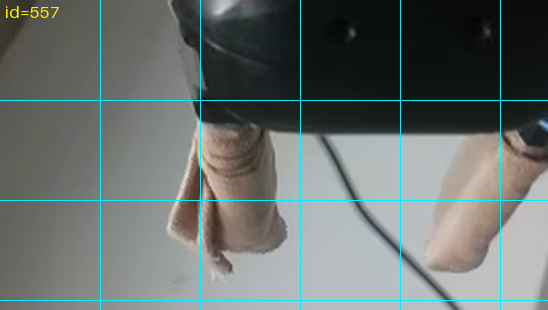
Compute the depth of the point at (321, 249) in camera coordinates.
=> roughly 1.23 metres
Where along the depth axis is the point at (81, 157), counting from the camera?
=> roughly 1.78 metres
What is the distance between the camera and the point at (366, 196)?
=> roughly 1.23 metres
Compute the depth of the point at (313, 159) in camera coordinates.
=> roughly 1.34 metres
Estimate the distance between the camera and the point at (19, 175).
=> roughly 1.89 metres
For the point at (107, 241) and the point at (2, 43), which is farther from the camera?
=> the point at (2, 43)
